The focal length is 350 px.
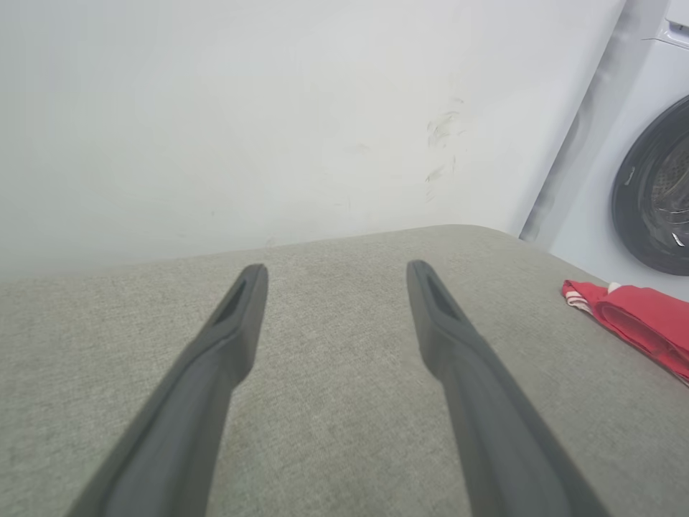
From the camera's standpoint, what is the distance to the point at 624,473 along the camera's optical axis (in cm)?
18.1

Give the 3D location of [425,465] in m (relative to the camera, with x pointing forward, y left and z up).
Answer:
(0.165, -0.038, -0.097)

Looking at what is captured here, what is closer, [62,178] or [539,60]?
[62,178]

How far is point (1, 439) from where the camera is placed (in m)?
0.14

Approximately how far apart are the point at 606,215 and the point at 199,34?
40.33 inches

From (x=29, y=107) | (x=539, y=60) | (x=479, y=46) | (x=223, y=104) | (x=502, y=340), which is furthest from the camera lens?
(x=539, y=60)

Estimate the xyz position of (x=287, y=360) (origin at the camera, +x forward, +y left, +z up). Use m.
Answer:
(0.208, 0.033, -0.059)

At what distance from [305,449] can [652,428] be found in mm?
223

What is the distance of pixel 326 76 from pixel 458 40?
10.42 inches

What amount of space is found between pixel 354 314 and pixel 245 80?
329 millimetres

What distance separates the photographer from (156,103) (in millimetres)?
379

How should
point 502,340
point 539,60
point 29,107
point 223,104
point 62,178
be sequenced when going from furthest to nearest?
1. point 539,60
2. point 223,104
3. point 62,178
4. point 29,107
5. point 502,340

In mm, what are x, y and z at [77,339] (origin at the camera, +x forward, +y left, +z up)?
(198, 150, -45)

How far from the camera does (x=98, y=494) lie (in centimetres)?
5.3

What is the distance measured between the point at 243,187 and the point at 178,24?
198mm

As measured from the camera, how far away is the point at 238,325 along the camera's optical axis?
82 mm

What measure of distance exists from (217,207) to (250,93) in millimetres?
153

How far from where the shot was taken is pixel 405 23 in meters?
0.50

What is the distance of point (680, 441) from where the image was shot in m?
0.21

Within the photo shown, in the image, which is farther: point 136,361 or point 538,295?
point 538,295

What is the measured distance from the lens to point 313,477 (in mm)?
151

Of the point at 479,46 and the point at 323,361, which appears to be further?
the point at 479,46

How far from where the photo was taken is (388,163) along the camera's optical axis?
619mm
